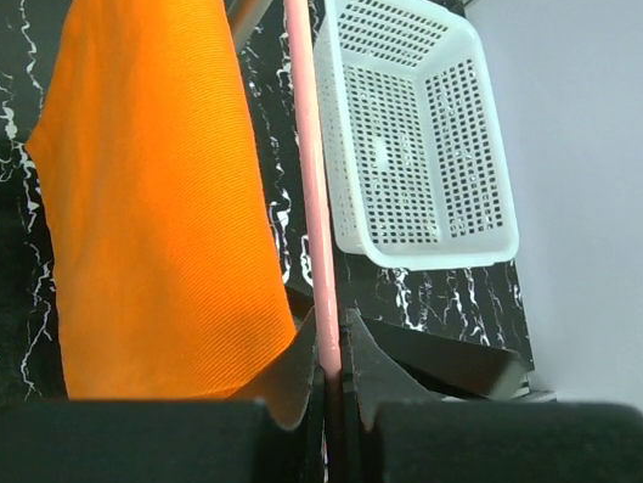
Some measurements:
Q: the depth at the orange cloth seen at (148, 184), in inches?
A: About 7.7 in.
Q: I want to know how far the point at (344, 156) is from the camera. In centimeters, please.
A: That's 50.1 cm.
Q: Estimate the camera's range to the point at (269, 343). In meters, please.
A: Looks like 0.170 m.
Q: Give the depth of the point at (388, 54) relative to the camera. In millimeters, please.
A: Close to 681 mm.
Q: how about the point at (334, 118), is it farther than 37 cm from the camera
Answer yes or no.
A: yes
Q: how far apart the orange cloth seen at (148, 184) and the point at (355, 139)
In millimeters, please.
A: Around 477 mm, point to point.
